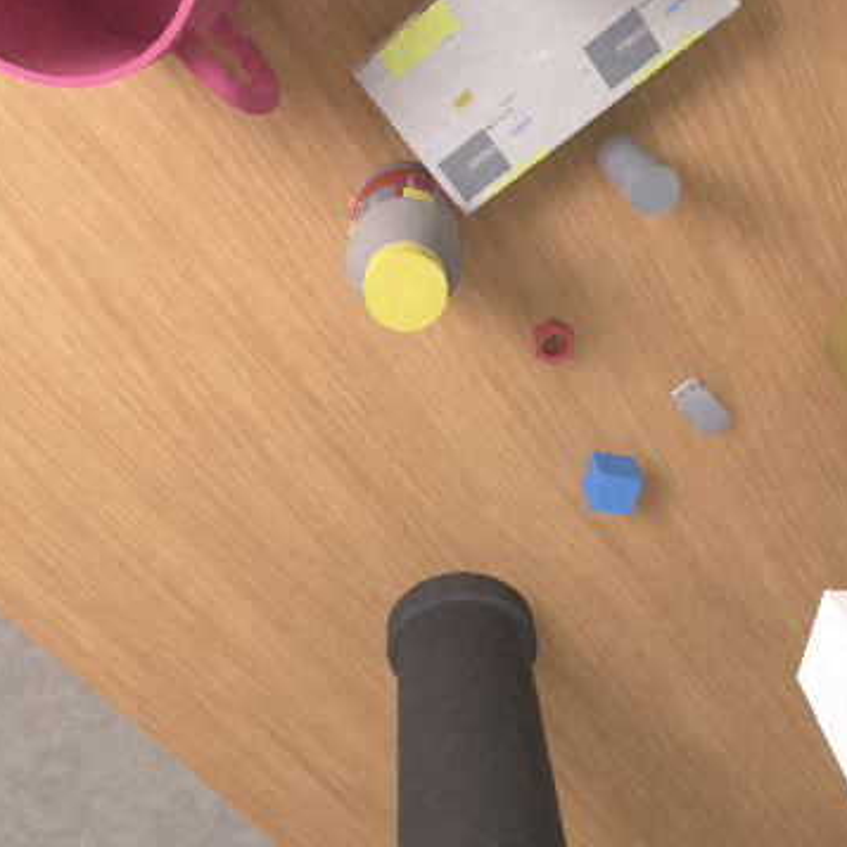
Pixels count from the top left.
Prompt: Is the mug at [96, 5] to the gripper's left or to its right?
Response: Left

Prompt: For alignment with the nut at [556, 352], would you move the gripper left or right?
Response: Right

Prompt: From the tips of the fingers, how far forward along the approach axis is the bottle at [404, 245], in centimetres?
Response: 21.7 centimetres

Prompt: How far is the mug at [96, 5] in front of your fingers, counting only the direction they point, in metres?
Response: 0.307 metres

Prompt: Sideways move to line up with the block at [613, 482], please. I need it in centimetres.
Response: Right by 10.9 centimetres

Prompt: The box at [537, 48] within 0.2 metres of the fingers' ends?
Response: No

